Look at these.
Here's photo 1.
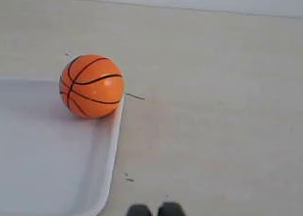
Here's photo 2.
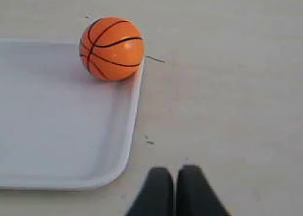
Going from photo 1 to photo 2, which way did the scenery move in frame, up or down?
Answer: up
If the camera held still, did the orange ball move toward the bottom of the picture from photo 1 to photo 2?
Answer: no
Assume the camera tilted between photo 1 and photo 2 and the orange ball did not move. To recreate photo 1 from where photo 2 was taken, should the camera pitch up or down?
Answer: up
